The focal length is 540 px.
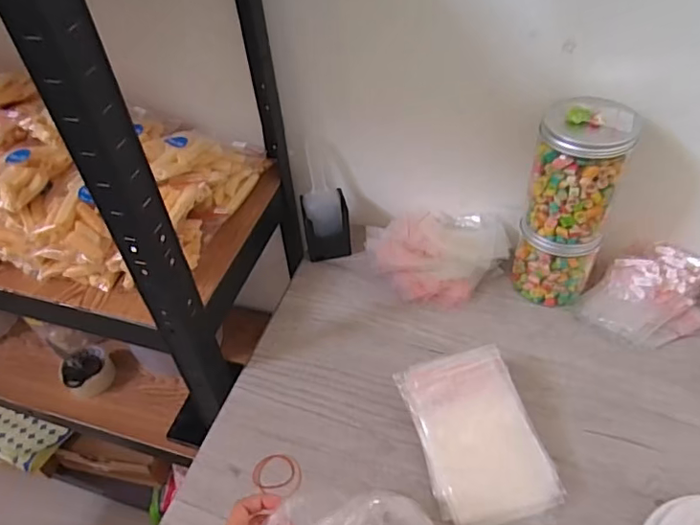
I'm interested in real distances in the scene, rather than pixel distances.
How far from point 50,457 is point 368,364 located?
985 millimetres

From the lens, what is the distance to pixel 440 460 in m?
0.541

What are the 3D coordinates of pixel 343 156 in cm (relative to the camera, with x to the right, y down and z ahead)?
(-1.0, -14.6, 74.9)

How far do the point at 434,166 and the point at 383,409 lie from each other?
0.333m

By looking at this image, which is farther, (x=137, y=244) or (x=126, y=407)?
(x=126, y=407)

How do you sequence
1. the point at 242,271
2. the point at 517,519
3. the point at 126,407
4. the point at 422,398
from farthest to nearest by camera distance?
the point at 126,407 > the point at 242,271 > the point at 422,398 > the point at 517,519

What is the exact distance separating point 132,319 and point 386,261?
1.063 feet

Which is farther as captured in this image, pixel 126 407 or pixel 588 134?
pixel 126 407

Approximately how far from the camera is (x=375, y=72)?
27.29 inches

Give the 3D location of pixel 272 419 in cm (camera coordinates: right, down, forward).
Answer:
(-8.8, 17.7, 60.5)

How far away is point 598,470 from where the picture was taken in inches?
21.58

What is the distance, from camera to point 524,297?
708mm

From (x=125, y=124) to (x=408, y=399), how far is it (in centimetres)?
38.1

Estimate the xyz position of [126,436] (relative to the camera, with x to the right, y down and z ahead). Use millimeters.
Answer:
(-382, 297, 903)

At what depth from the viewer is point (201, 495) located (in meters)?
0.544

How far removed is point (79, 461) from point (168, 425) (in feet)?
1.565

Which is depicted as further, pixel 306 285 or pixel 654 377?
pixel 306 285

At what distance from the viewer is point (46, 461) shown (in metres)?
1.229

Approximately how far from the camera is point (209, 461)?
0.574 metres

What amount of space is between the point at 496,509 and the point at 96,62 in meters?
0.509

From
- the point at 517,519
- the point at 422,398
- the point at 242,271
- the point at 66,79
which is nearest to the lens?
the point at 66,79

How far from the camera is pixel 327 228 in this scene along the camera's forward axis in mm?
762

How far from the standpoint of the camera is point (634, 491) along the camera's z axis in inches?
20.92
